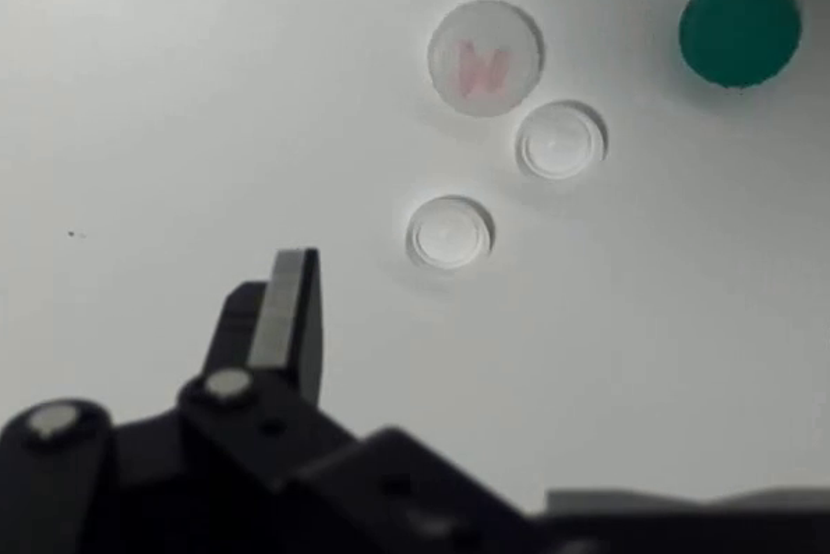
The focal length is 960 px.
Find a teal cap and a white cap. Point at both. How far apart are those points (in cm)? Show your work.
Teal cap: at (741, 16), depth ≈ 32.7 cm
White cap: at (561, 138), depth ≈ 35.1 cm
Difference in the image plane ≈ 7.1 cm
Depth difference = 35.1 − 32.7 = 2.4 cm
Straight-line distance = √(difference in the image plane² + depth difference²) = √(7.1² + 2.4²) = 7.5 cm
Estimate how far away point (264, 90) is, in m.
0.344
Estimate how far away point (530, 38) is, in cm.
33.6
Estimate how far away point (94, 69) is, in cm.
34.1
